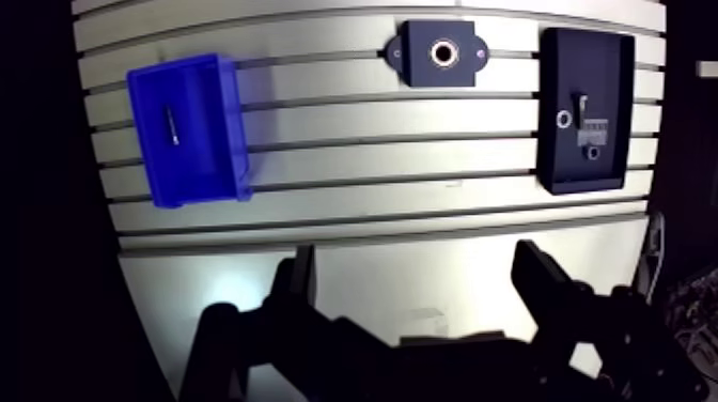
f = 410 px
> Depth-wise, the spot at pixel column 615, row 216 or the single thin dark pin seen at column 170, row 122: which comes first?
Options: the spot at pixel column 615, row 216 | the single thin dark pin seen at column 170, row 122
the single thin dark pin seen at column 170, row 122
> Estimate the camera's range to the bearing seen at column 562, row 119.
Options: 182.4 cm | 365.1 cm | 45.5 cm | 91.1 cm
45.5 cm
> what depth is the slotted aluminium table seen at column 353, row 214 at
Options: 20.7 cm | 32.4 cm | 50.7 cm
50.7 cm
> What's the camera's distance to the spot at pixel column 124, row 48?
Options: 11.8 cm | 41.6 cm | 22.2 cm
41.6 cm
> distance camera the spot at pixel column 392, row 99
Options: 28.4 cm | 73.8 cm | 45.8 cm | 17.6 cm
45.8 cm
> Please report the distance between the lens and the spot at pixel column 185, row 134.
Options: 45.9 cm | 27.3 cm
45.9 cm
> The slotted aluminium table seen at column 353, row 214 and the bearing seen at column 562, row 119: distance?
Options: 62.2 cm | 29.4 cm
29.4 cm
